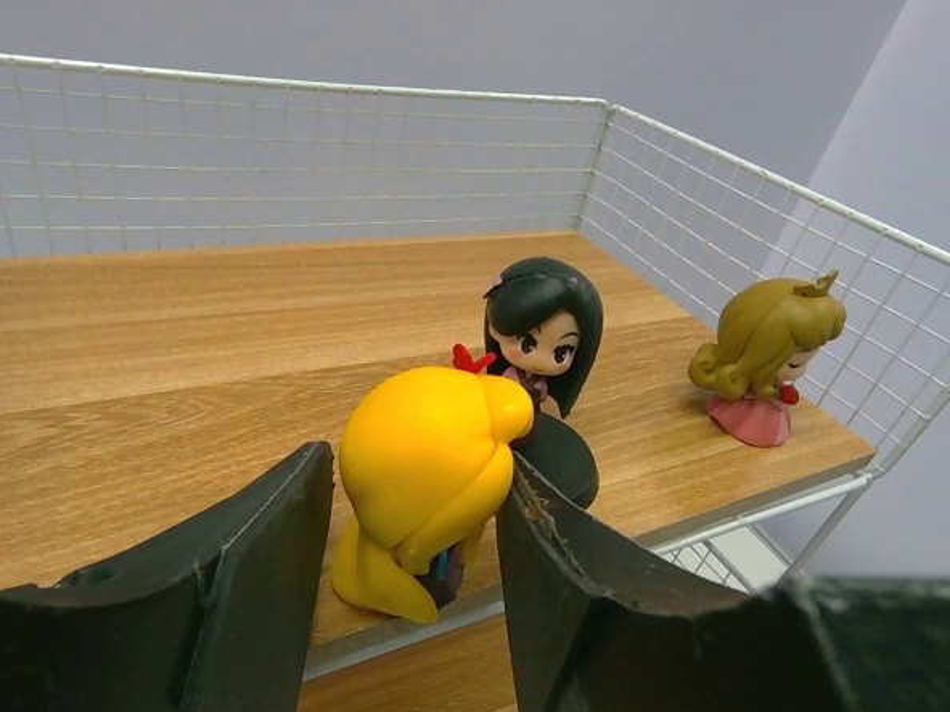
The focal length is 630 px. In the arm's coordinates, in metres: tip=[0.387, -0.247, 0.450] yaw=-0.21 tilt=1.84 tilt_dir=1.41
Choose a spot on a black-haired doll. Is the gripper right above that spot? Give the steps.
Black-haired doll: at (544, 309)
Spot straight below the gripper: (410, 462)
Error right in the image ≈ 0.030 m
Error up in the image ≈ 0.037 m
Image right, in the arm's axes = (cos(yaw), sin(yaw)) = (cos(-0.21), sin(-0.21)) = (0.978, -0.208)
Image up, in the arm's axes = (-sin(yaw), cos(yaw)) = (0.208, 0.978)
Move = error right × image right + error up × image up = 0.030 × (0.978, -0.208) + 0.037 × (0.208, 0.978) = (0.037, 0.030) m
New position = tip + move = (0.387, -0.247) + (0.037, 0.030) = (0.424, -0.217) m
Distance to move = √(0.037² + 0.030²) = 0.048 m
Lined up (within 0.02 m)? 0.048 ≥ 0.02, so no
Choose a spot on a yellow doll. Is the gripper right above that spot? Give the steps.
Yellow doll: at (426, 462)
Spot straight below the gripper: (410, 462)
Error right in the image ≈ 0.001 m
Error up in the image ≈ -0.024 m
Image right, in the arm's axes = (cos(yaw), sin(yaw)) = (cos(-0.21), sin(-0.21)) = (0.978, -0.208)
Image up, in the arm's axes = (-sin(yaw), cos(yaw)) = (0.208, 0.978)
Move = error right × image right + error up × image up = 0.001 × (0.978, -0.208) + (-0.024) × (0.208, 0.978) = (-0.004, -0.024) m
New position = tip + move = (0.387, -0.247) + (-0.004, -0.024) = (0.383, -0.271) m
Distance to move = √((-0.004)² + (-0.024)²) = 0.024 m
Lined up (within 0.02 m)? 0.024 ≥ 0.02, so no
